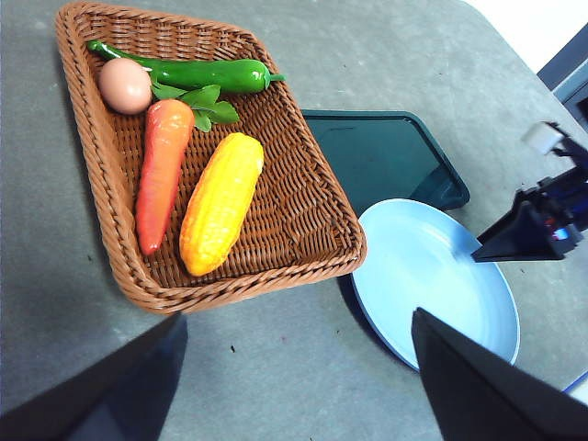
(1) With the camera held level facing south, which way from centre lies the orange carrot, east or west?
Solution: east
(2) Cutting the print down the middle and keeping only the right piece, would you still have most of the orange carrot?
Solution: no
(3) If this photo were rotated 180 degrees, which would then sit nearer the top edge, the corn or the round peach-pink fruit located at [124, 85]?
Solution: the corn
(4) Using top-left origin pixel coordinates, which of the corn or the round peach-pink fruit located at [124, 85] has the maximum vertical coordinate?
Solution: the corn
